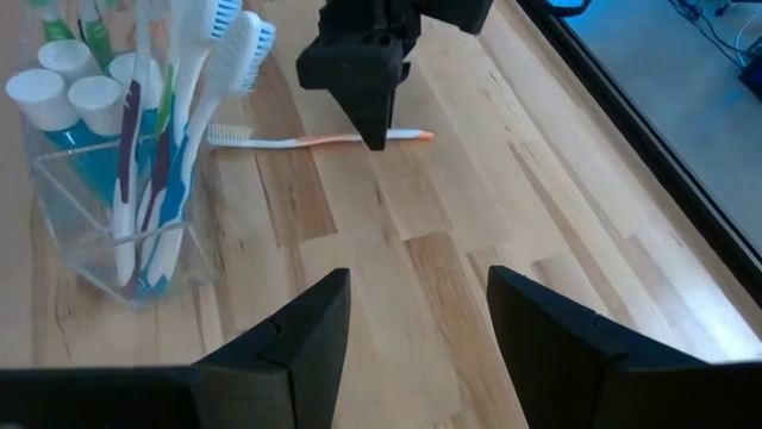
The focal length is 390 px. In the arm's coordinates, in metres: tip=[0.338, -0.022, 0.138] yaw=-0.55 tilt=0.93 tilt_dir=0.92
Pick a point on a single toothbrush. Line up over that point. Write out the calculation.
Single toothbrush: pixel (322, 141)
Going straight down, the gripper lands at: (372, 375)
Gap right in the image ~ -0.047 m
Gap up in the image ~ 0.176 m
Image right, in the arm's axes = (cos(yaw), sin(yaw)) = (cos(-0.55), sin(-0.55)) = (0.853, -0.523)
Image up, in the arm's axes = (-sin(yaw), cos(yaw)) = (0.523, 0.853)
Move = gap right * image right + gap up * image up = -0.047 * (0.853, -0.523) + 0.176 * (0.523, 0.853) = (0.052, 0.175) m
Target = tip + move = (0.338, -0.022) + (0.052, 0.175) = (0.390, 0.153) m
Length of the move = sqrt(0.052**2 + 0.175**2) = 0.183 m
Lined up before moving (within 0.02 m)? 0.183 >= 0.02, so no
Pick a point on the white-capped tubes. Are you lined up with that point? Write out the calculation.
White-capped tubes: pixel (62, 69)
Going straight down, the gripper lands at: (372, 375)
Gap right in the image ~ -0.167 m
Gap up in the image ~ 0.116 m
Image right, in the arm's axes = (cos(yaw), sin(yaw)) = (cos(-0.55), sin(-0.55)) = (0.853, -0.523)
Image up, in the arm's axes = (-sin(yaw), cos(yaw)) = (0.523, 0.853)
Move = gap right * image right + gap up * image up = -0.167 * (0.853, -0.523) + 0.116 * (0.523, 0.853) = (-0.082, 0.186) m
Target = tip + move = (0.338, -0.022) + (-0.082, 0.186) = (0.256, 0.164) m
Length of the move = sqrt((-0.082)**2 + 0.186**2) = 0.203 m
Lined up (within 0.02 m)? 0.203 >= 0.02, so no
